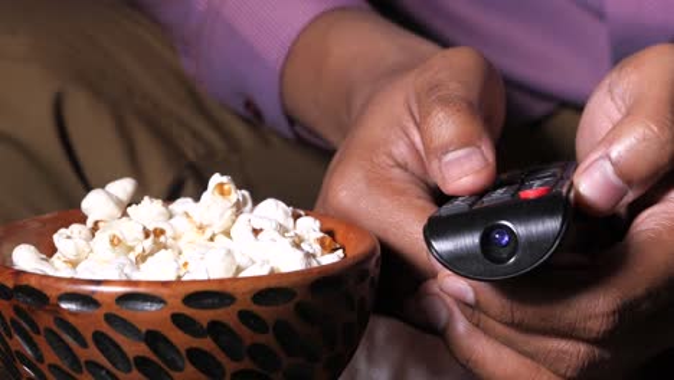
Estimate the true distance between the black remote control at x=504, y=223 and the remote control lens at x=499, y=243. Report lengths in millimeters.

About 7 mm.

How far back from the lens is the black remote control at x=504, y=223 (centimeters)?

About 50.6 cm.

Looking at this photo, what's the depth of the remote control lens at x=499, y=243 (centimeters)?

About 50.7 cm.

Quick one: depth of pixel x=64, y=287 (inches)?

About 19.4 in.

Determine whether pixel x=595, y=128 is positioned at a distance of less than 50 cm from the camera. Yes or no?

No.

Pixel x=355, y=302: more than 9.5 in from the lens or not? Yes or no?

Yes.

